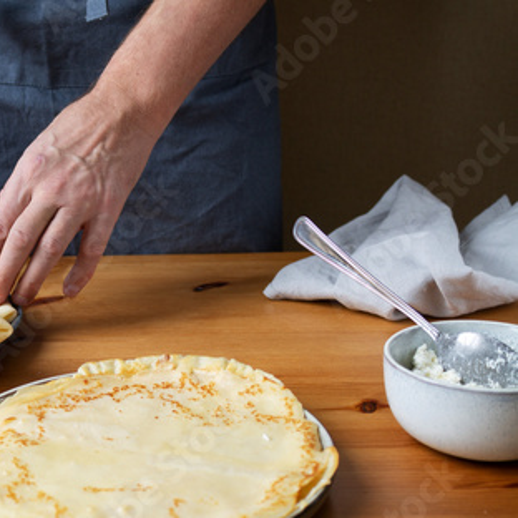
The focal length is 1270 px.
closer to viewer the spoon handle near (354, 269) vs point (65, 399):
point (65, 399)
point (254, 442) or point (186, 37) in front:
point (254, 442)
dist the spoon handle near (354, 269) to point (186, 37) (inches):
10
point (407, 283) observed depth (inches):
39
